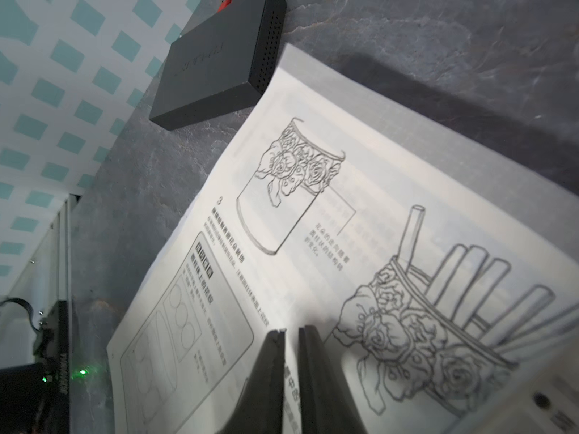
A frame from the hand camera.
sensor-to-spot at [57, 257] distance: 40.9 cm
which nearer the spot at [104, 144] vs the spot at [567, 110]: the spot at [567, 110]
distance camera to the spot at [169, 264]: 19.4 cm
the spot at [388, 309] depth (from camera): 9.4 cm
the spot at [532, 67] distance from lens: 11.0 cm
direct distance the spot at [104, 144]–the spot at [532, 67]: 55.7 cm
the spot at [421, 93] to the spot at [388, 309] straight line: 11.3 cm
